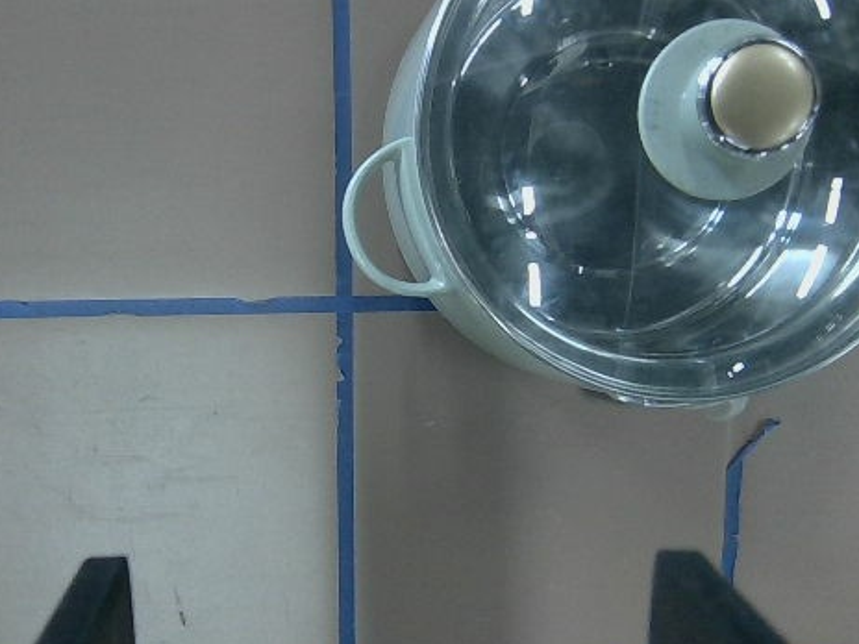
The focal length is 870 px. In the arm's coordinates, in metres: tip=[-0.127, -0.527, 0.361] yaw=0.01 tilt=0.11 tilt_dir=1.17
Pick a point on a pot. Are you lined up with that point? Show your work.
Pot: at (746, 239)
Where the gripper would land: (334, 370)
Error right in the image: about 0.212 m
Error up in the image: about 0.071 m
Image right, in the arm's axes = (cos(yaw), sin(yaw)) = (cos(0.01), sin(0.01)) = (1.000, 0.010)
Image up, in the arm's axes = (-sin(yaw), cos(yaw)) = (-0.010, 1.000)
Move = error right * image right + error up * image up = 0.212 * (1.000, 0.010) + 0.071 * (-0.010, 1.000) = (0.211, 0.073) m
New position = tip + move = (-0.127, -0.527) + (0.211, 0.073) = (0.084, -0.454) m
Distance to move = sqrt(0.211^2 + 0.073^2) = 0.223 m
Lined up (within 0.02 m)? 0.223 >= 0.02, so no
